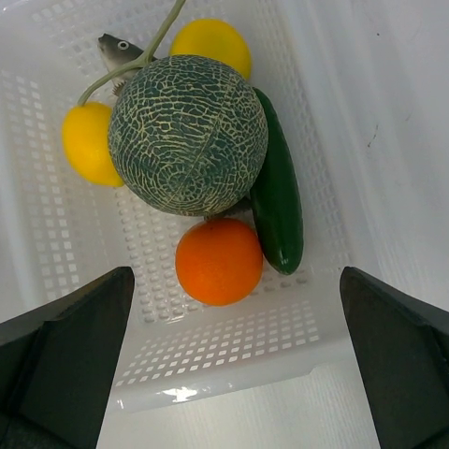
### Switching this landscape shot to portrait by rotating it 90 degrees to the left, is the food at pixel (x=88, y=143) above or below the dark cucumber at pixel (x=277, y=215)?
below

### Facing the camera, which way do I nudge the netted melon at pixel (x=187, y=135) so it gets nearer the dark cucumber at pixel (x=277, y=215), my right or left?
left

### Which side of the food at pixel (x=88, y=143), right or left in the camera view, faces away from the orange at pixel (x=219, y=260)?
left

